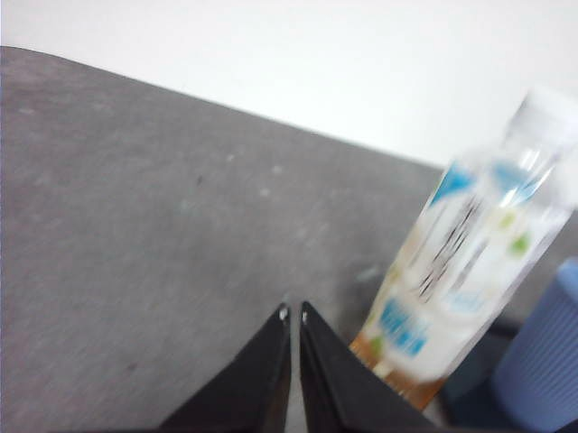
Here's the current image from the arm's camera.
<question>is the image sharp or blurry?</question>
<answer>It's fairly blurry, with soft edges throughout.</answer>
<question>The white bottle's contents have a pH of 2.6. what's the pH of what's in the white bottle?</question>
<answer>The contents of the white bottle have a pH of 2.6.</answer>
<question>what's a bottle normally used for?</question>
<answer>holding and pouring its contents</answer>
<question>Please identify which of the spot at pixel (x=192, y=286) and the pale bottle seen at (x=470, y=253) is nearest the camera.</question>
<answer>The pale bottle seen at (x=470, y=253).</answer>
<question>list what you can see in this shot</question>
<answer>A white bottle with a patterned label, a blue object at the right edge, dark gripper fingers, and a grey speckled surface with a pale area behind it.</answer>
